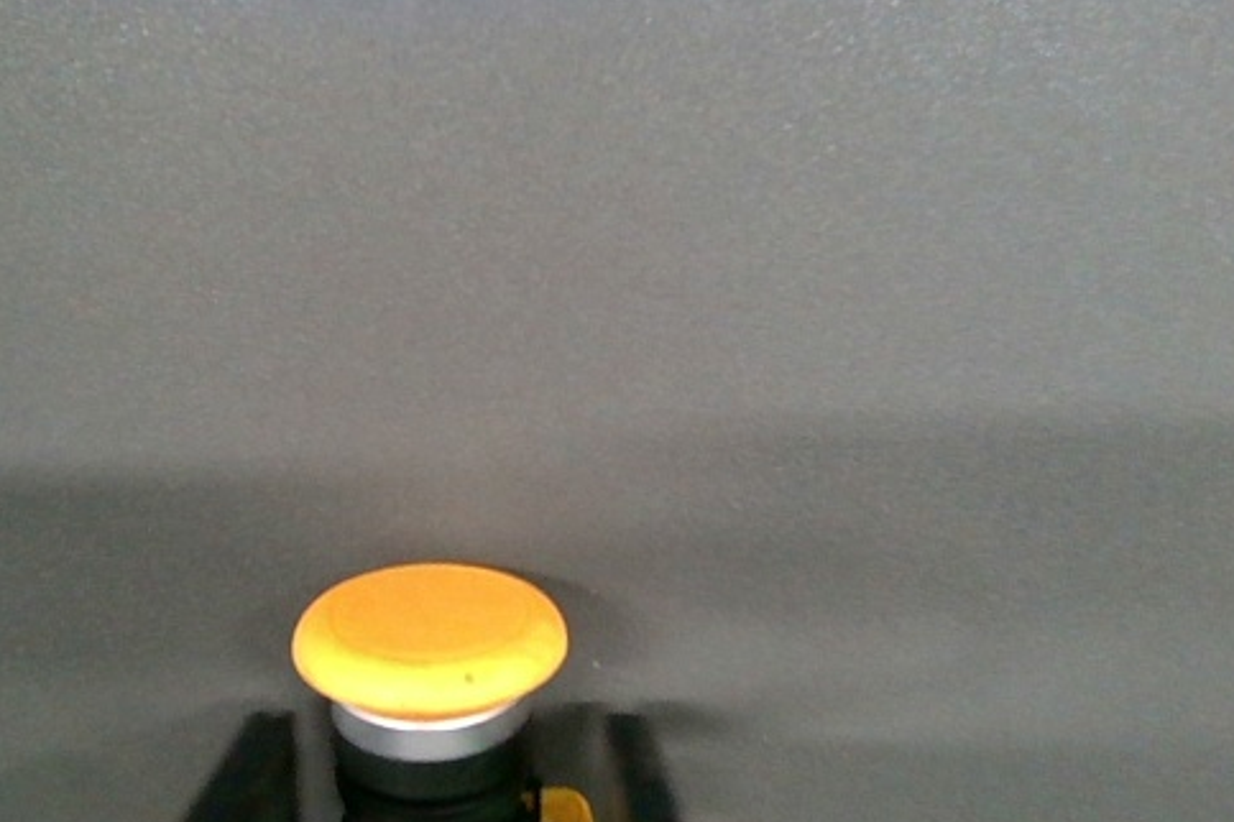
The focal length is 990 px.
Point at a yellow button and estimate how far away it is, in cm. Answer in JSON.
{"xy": [420, 642], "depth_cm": 13.9}
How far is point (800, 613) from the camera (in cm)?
15.9
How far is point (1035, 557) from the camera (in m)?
0.155
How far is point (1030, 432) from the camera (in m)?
0.151
